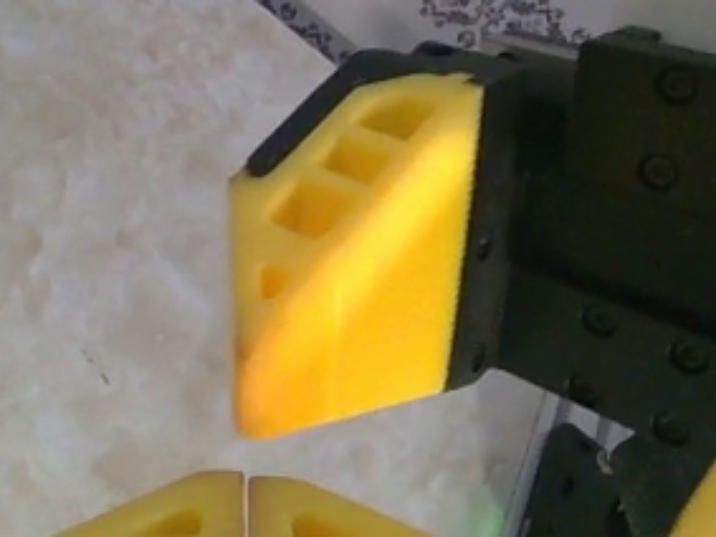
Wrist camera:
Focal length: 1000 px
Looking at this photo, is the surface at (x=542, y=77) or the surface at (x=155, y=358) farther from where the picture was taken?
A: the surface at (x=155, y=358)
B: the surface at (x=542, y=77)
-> A
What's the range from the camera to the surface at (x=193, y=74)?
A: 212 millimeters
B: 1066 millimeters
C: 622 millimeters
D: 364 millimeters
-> C
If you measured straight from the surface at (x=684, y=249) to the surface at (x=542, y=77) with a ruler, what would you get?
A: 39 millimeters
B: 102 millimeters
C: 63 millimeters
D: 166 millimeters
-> A
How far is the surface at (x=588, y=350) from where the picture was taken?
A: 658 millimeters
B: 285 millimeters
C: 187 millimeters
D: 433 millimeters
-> C
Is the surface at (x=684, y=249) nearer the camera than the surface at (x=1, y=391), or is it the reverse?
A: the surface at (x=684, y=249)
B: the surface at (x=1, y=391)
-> A
